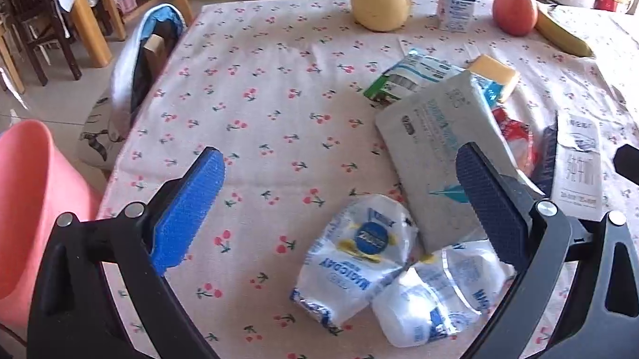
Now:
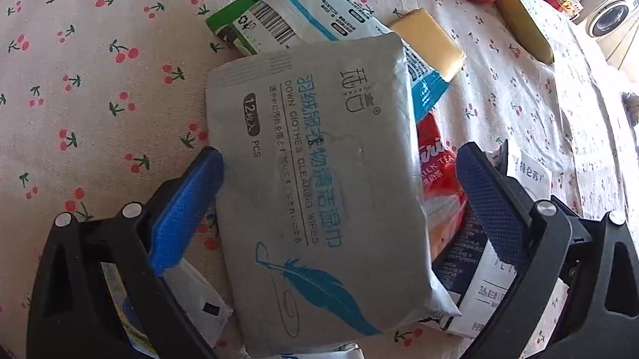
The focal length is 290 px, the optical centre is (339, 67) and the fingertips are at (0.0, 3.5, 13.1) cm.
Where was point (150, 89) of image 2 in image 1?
[344, 132]
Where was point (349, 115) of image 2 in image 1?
[456, 109]
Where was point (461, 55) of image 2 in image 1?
[516, 73]
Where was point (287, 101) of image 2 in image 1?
[425, 113]
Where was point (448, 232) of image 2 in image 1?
[528, 161]
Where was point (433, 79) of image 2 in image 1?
[494, 86]
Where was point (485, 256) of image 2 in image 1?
[557, 173]
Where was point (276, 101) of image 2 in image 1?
[419, 114]
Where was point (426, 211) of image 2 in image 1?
[510, 149]
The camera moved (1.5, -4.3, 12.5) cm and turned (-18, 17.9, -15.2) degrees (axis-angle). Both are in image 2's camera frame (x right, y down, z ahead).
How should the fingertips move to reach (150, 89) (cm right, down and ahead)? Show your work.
In image 1: (344, 132)
Lens distortion: too large to triangulate
Depth: about 11.9 cm
Right of the camera: about -9.2 cm
Down from the camera: about 1.1 cm
Offset = (right, down, depth) - fingertips = (-9.2, 1.1, 11.9) - (0.0, 3.5, 13.1) = (-9.2, -2.4, -1.2) cm
Would closing now pinch that exact spot? no
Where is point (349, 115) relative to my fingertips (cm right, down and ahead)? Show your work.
In image 1: (456, 109)
Lens distortion: too large to triangulate
Depth: about 11.1 cm
Right of the camera = (x - centre x) * depth / focal length = (349 - 339) * 11.1 / 290 = 0.4 cm
Down from the camera = (y - centre y) * depth / focal length = (115 - 67) * 11.1 / 290 = 1.8 cm
Offset = (right, down, depth) - fingertips = (0.4, 1.8, 11.1) - (0.0, 3.5, 13.1) = (0.4, -1.7, -2.0) cm
Would closing now pinch that exact spot? no
